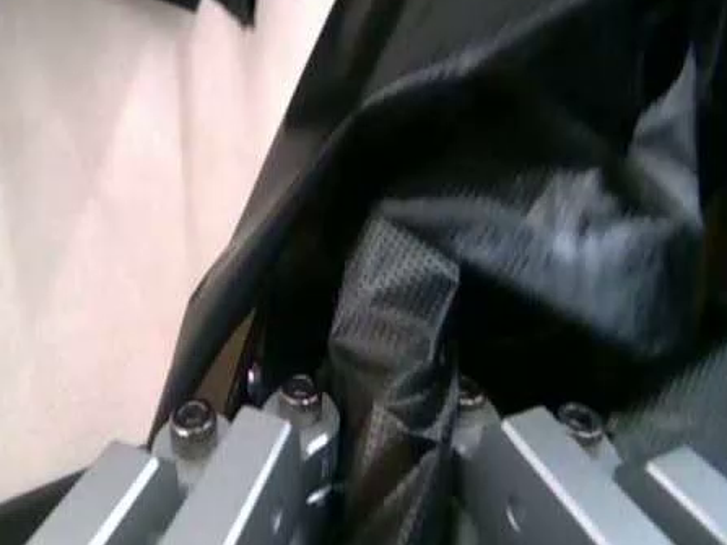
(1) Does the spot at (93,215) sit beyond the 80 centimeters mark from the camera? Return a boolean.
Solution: False
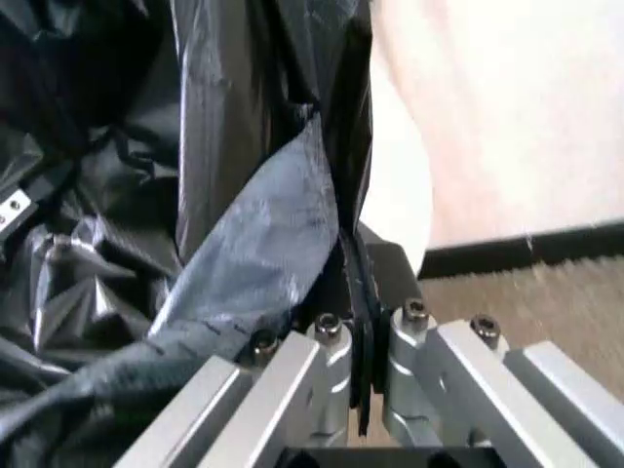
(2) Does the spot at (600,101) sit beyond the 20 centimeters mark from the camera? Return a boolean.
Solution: True
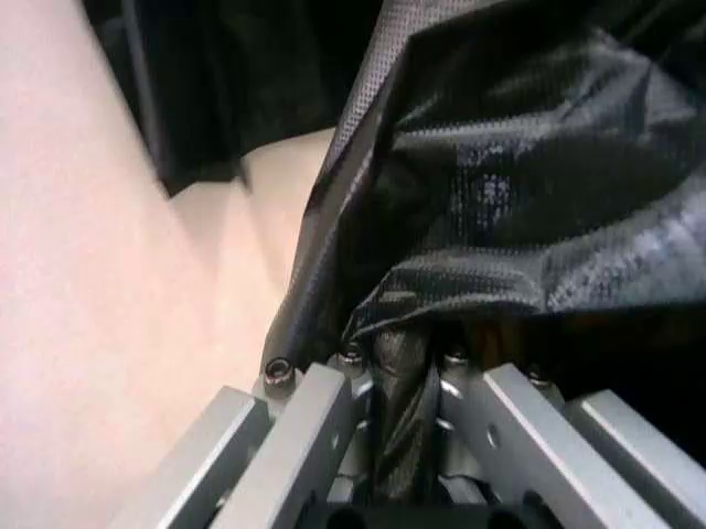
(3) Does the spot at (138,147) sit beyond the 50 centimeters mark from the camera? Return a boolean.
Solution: False
